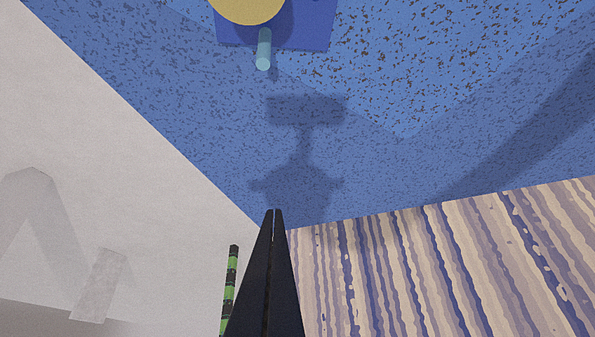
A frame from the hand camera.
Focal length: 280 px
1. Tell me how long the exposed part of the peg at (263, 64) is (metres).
roughly 0.040 meters
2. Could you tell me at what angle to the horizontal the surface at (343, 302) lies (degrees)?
roughly 90°
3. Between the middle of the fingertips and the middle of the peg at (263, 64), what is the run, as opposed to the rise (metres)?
roughly 0.011 meters
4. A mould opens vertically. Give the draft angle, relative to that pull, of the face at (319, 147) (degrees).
roughly 90°
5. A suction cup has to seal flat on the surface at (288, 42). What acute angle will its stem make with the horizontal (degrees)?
roughly 90°
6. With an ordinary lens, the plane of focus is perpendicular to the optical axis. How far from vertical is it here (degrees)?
roughly 37°
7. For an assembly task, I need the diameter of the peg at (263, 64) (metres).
roughly 0.009 meters
